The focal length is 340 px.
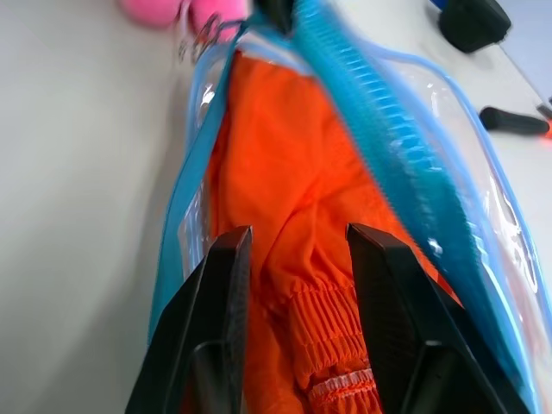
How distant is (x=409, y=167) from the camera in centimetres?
7.9

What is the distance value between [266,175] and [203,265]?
8.0 centimetres

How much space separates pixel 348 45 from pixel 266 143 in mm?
59

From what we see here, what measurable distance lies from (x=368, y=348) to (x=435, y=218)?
0.036 metres

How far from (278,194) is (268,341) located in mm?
58

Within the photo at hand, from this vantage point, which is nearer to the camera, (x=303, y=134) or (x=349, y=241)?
(x=349, y=241)

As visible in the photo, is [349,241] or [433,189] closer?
[433,189]

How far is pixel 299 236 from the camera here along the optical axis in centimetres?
13.5

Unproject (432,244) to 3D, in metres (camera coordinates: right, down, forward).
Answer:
(0.036, 0.009, 0.075)

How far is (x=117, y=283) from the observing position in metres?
0.138

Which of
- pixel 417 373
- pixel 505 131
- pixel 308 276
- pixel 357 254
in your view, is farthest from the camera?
pixel 505 131

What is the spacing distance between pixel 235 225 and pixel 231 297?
0.187ft

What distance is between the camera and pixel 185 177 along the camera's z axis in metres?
0.130

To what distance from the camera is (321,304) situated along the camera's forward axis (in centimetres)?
12.0

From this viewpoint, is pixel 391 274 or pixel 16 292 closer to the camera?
pixel 391 274

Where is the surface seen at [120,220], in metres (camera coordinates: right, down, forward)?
(-0.068, 0.006, 0.152)

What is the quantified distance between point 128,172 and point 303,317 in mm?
108

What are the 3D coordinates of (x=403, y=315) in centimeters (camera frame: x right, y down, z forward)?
(2.5, 2.0, 6.4)

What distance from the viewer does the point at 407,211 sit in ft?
0.262

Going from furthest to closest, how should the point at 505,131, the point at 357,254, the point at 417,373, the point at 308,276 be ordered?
the point at 505,131 > the point at 308,276 > the point at 357,254 > the point at 417,373

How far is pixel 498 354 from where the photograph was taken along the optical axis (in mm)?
63

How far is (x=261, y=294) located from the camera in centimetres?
12.3

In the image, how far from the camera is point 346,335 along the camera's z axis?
4.46 inches
